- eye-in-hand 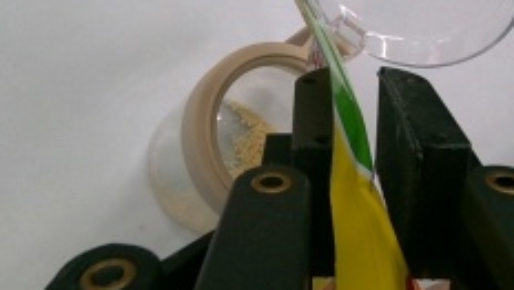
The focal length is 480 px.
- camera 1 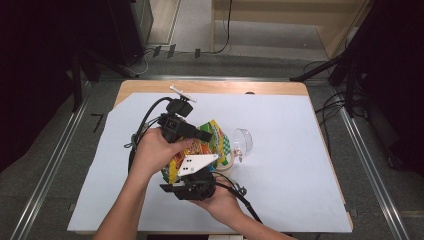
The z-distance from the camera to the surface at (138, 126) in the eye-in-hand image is 269 mm.
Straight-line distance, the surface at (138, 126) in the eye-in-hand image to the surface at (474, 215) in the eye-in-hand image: 222 mm.
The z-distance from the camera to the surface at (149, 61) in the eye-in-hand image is 277 mm.
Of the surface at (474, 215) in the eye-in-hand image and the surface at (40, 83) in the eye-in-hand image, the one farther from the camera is the surface at (40, 83) in the eye-in-hand image.
